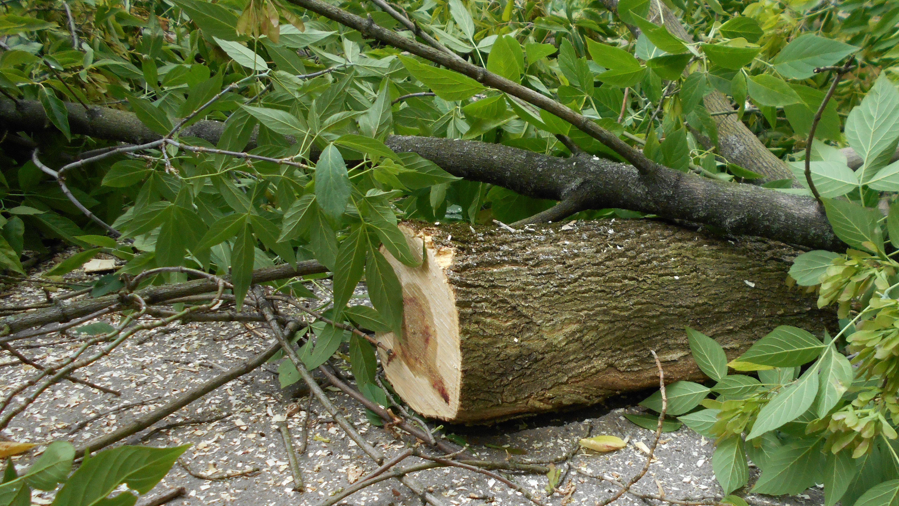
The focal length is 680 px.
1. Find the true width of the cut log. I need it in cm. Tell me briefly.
For the cut log, the width is 22.1 cm.
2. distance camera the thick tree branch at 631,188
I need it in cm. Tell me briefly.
The thick tree branch at 631,188 lies at roughly 93.3 cm from the camera.
